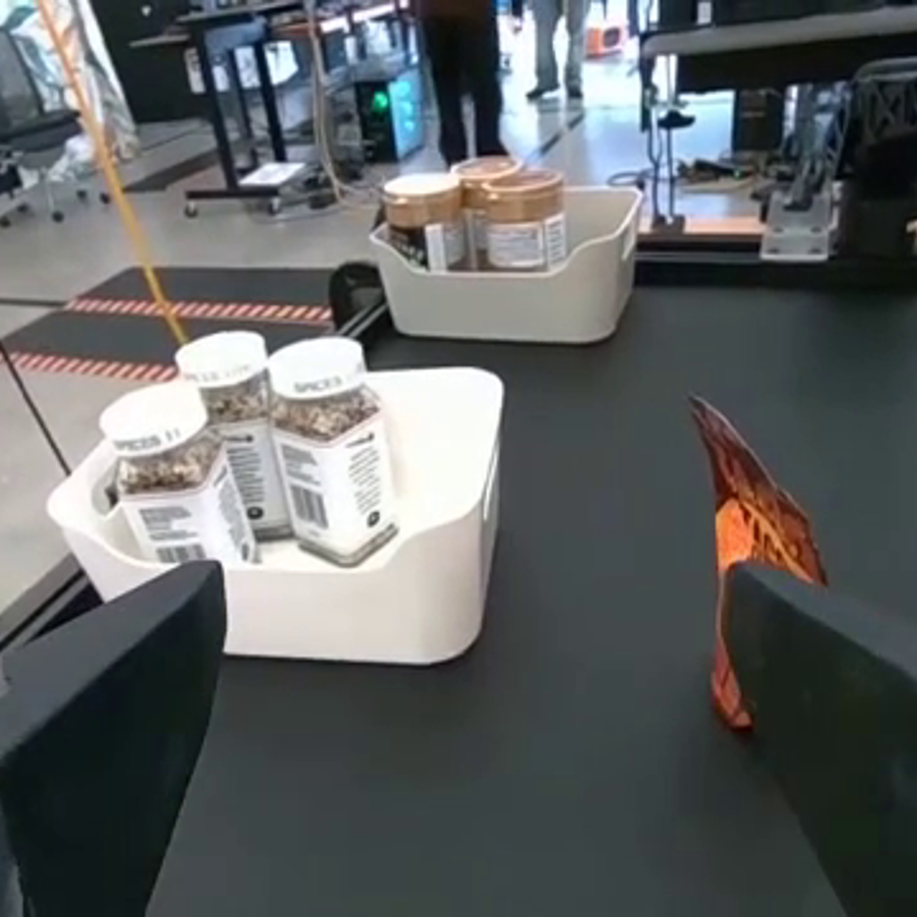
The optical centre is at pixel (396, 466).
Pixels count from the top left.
Find x, y, z, in centimetres, such that the white-lidded jar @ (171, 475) is at the fingertip point plus (x, y, z) along the camera axes x right, y down, z forward. -10.8, -1.5, 25.1
How far and in which direction is the white lid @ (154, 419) from the gripper's fingertips? Give it as x, y, z in centimetres using camera axes x right, y down, z forward. -11.6, -4.0, 25.0
